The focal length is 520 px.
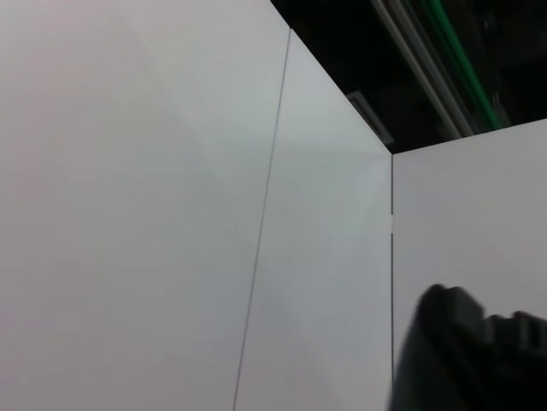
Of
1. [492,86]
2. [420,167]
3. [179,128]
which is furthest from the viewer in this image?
[492,86]

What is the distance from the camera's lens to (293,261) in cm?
69.6

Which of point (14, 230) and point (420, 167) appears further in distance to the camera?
point (420, 167)

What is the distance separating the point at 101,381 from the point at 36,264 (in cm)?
10.6

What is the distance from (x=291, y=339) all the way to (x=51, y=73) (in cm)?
40.5

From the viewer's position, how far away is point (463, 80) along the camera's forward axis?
2611 mm

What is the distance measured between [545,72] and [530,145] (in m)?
2.266

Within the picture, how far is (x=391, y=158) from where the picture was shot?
3.674 ft

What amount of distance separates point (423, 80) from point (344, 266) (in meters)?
1.972

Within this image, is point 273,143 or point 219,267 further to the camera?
point 273,143

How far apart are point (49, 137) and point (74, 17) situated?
12.7cm

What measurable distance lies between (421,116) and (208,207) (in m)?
2.600

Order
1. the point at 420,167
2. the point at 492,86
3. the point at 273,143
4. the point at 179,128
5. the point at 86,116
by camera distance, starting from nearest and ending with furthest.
1. the point at 86,116
2. the point at 179,128
3. the point at 273,143
4. the point at 420,167
5. the point at 492,86

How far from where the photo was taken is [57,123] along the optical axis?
17.18 inches

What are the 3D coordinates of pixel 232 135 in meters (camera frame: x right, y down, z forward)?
(-0.045, -0.090, 0.644)

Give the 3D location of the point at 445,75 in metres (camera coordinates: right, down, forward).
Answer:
(0.872, -0.651, 2.579)

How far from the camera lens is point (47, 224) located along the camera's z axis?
0.406 m

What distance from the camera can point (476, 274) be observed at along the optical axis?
89.7cm

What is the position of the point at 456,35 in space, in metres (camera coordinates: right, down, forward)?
(0.920, -0.843, 2.565)

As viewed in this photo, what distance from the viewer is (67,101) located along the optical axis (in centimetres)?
45.0

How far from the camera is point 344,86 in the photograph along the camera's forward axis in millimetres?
2911

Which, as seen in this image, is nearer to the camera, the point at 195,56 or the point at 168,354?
the point at 168,354

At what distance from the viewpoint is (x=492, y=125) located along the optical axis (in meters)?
2.824
